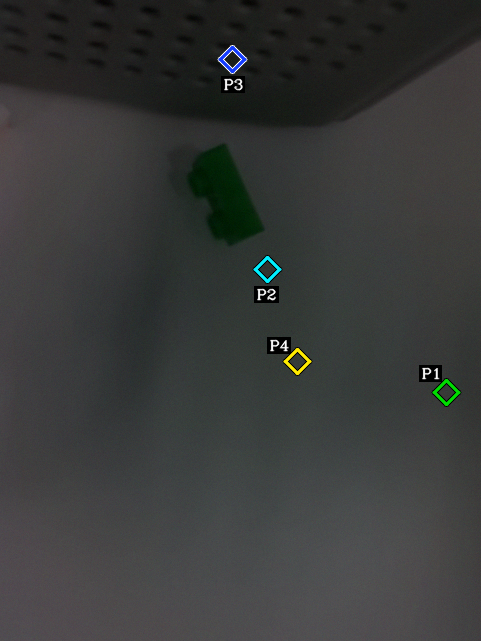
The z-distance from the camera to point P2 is 21.9cm.
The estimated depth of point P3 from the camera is 16.1cm.
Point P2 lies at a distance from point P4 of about 3.5cm.
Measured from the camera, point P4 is 22.1cm away.
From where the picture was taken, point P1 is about 23.7cm away.
